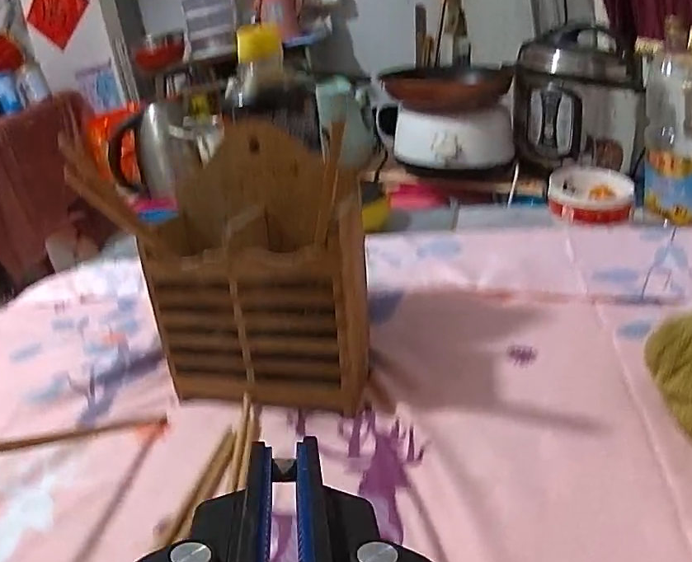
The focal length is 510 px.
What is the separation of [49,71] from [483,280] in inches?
101.90

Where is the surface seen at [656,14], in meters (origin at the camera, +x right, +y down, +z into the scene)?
(0.577, -0.493, 0.704)

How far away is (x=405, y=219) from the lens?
0.751m

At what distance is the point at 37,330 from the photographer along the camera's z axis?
1.700 ft

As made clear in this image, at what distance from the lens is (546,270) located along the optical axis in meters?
0.498

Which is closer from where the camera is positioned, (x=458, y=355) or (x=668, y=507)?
(x=668, y=507)

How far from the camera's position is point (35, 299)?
2.022 feet

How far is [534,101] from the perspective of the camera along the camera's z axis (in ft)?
2.634

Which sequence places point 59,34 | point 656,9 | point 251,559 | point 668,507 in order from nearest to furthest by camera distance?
point 251,559 → point 668,507 → point 656,9 → point 59,34

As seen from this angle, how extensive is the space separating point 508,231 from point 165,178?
30.52 inches

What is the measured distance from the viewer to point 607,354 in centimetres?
36.0

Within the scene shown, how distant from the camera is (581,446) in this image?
0.276 meters

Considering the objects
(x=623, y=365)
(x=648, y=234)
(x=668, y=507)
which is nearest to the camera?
(x=668, y=507)

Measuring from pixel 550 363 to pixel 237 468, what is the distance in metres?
0.238

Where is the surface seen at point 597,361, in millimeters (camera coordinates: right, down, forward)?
(195, 57, 353)

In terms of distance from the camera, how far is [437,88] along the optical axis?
0.792 metres

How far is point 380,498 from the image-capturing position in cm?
26.2

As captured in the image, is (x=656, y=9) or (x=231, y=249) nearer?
(x=231, y=249)

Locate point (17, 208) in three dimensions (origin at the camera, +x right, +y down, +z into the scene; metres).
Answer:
(-1.210, -0.299, 1.599)

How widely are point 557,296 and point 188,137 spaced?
80.7 centimetres

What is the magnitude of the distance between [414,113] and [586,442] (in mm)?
699

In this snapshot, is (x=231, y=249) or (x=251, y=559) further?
(x=231, y=249)

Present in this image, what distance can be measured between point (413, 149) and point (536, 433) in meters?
0.668
